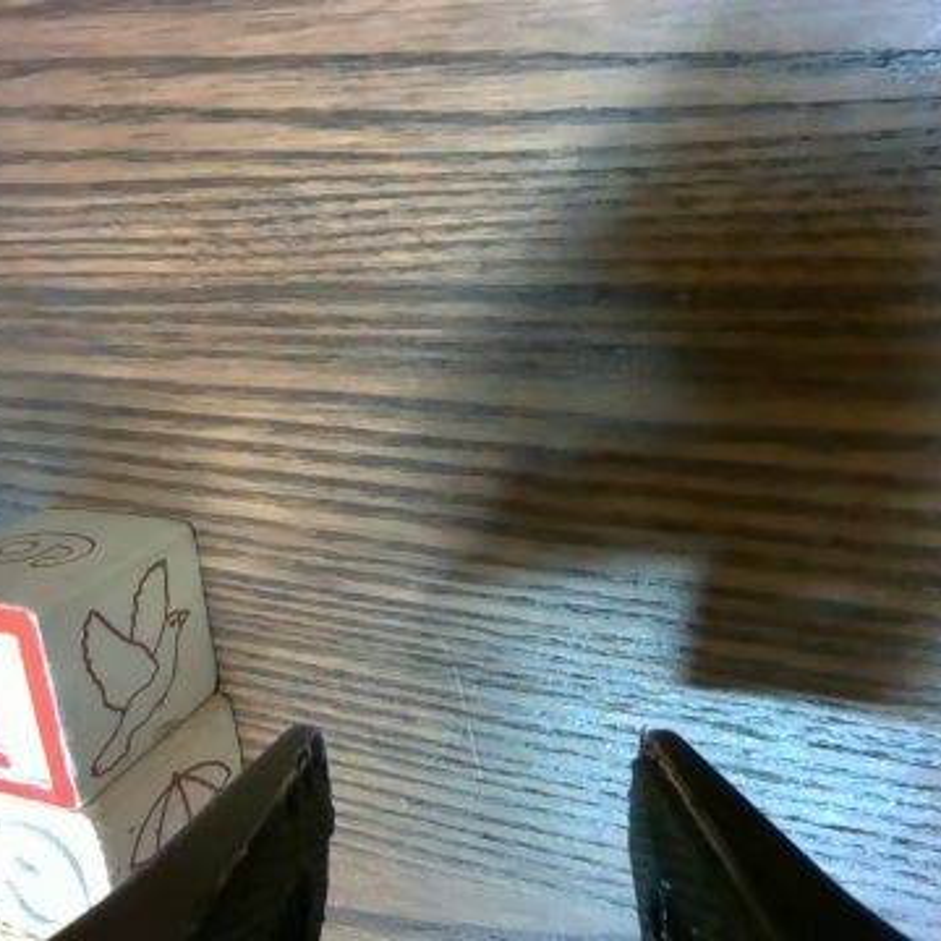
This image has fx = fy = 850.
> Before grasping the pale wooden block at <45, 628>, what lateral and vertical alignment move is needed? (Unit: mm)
left 53 and up 10
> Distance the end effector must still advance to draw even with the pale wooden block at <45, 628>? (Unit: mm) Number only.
14
